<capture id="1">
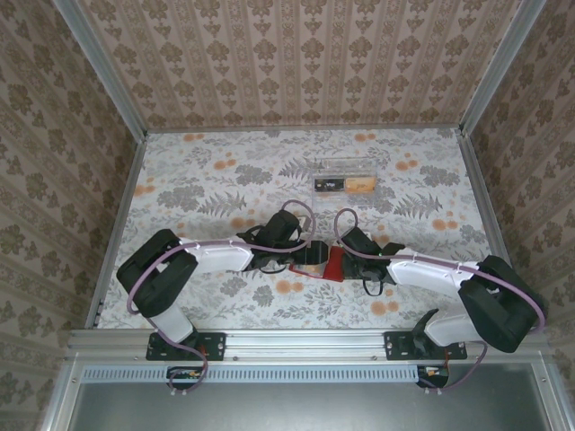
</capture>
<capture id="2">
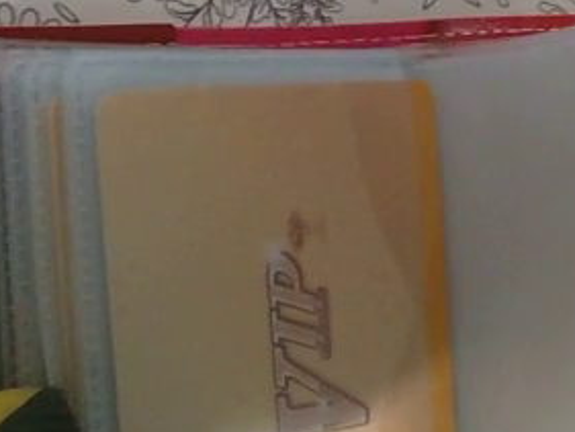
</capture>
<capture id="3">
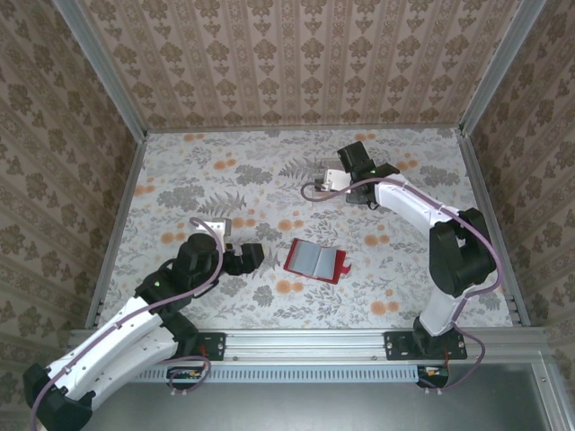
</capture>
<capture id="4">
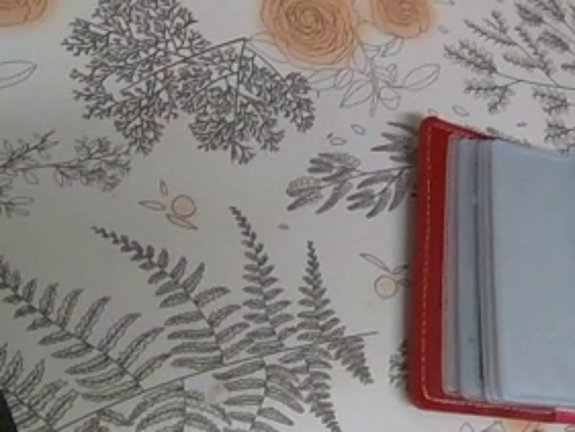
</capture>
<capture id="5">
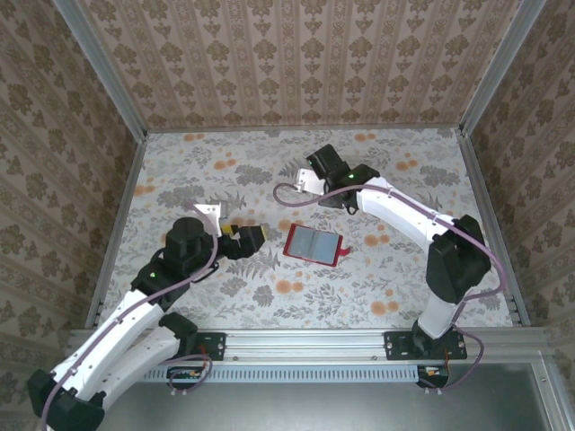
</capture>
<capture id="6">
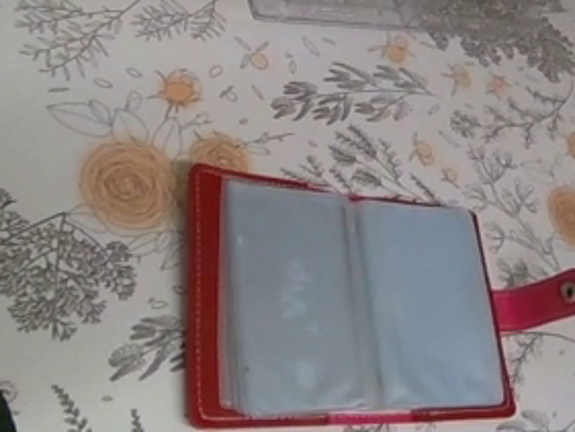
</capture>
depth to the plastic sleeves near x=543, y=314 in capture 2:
0.11 meters.
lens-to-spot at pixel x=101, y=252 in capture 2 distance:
0.09 meters.
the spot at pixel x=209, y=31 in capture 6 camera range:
0.38 meters.
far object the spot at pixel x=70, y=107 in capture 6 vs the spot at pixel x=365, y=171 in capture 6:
The spot at pixel x=365, y=171 in capture 6.
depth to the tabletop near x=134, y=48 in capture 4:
0.27 meters.
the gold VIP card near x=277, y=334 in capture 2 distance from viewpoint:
0.10 meters.
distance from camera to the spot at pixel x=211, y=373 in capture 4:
0.25 meters.
